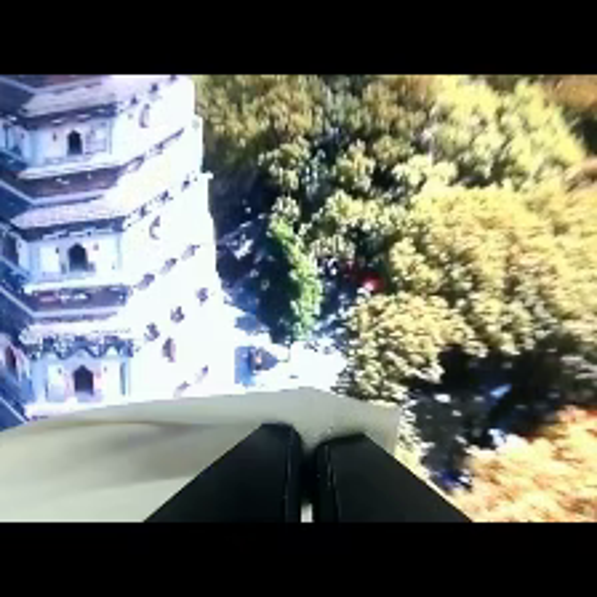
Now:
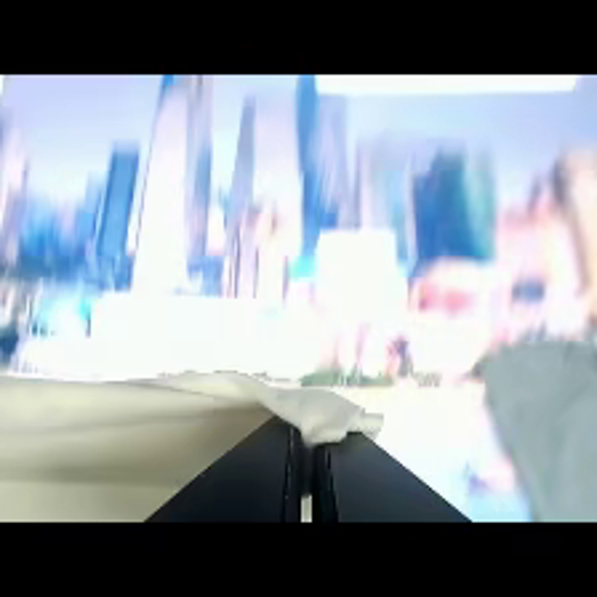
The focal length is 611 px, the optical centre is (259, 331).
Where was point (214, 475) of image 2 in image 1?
on the gripper
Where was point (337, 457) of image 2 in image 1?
on the gripper
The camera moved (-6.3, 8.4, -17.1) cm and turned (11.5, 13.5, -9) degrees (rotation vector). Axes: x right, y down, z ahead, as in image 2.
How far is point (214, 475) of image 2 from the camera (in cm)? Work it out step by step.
Same point in image 1: it moves with the camera, so can't triangulate
Estimated depth: about 11.9 cm
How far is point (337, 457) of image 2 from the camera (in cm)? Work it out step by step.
Same point in image 1: it moves with the camera, so can't triangulate
Estimated depth: about 13.5 cm
